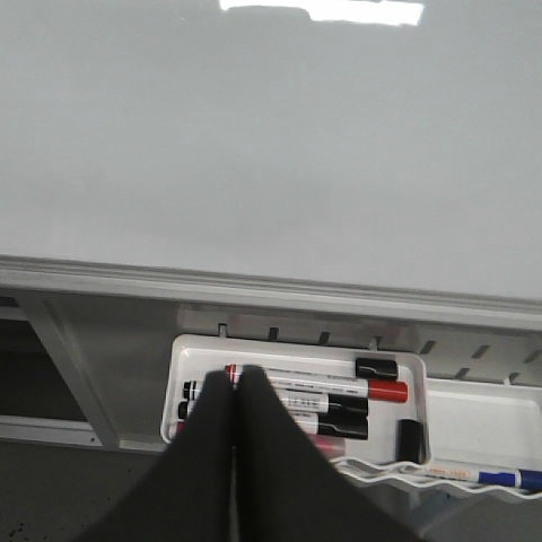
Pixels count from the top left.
The horizontal offset in the image from the tool tip to the white marker tray at pixel <489, 422> is 0.211 m right.
As shown by the wrist cam, the gripper reaches the white marker tray at pixel <489, 422> in aim by moving down.
Depth-wise, along the approach, the white marker tray at pixel <489, 422> lies in front of the fingers by 0.282 m.
